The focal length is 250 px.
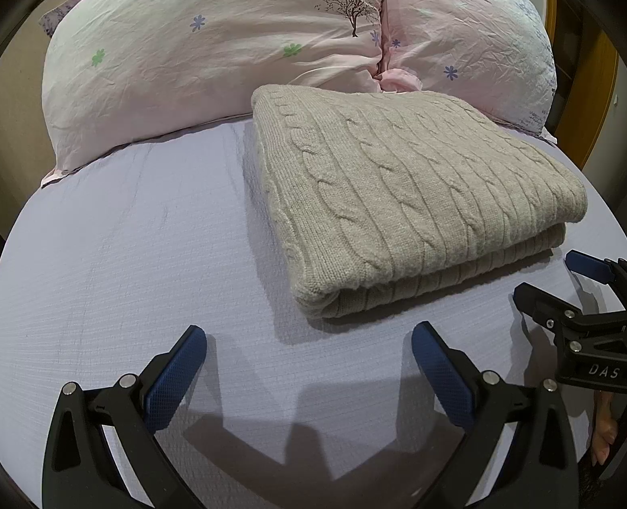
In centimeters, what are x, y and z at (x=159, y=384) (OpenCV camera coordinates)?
(-5.0, 4.2, 6.1)

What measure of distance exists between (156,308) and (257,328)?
0.06 m

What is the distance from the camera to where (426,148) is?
0.12 metres

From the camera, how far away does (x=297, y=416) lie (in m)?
0.09

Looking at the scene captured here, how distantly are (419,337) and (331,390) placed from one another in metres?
0.04

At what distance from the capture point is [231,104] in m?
0.24

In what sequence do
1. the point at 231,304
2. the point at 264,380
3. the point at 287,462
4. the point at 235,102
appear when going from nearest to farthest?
the point at 287,462 → the point at 264,380 → the point at 231,304 → the point at 235,102

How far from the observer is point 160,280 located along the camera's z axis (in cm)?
12.4

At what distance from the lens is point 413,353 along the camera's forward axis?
0.340ft

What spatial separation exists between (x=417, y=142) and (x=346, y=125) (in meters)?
0.04

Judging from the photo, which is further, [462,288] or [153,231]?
[153,231]

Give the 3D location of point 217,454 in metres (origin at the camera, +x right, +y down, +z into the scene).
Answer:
(-0.040, 0.084, 0.073)

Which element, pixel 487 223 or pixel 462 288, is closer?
pixel 487 223

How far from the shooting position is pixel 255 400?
0.296 feet

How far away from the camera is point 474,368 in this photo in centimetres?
6.5

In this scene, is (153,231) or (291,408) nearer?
(291,408)

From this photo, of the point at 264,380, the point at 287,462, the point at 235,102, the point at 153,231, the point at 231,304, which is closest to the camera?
the point at 287,462

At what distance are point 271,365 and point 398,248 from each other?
72mm

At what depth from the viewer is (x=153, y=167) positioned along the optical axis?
19.4cm

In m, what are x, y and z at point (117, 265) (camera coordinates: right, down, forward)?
(-0.130, 0.007, 0.128)

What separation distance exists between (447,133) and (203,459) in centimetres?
22.8

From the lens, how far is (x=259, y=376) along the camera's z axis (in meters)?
0.10

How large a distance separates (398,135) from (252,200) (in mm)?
102
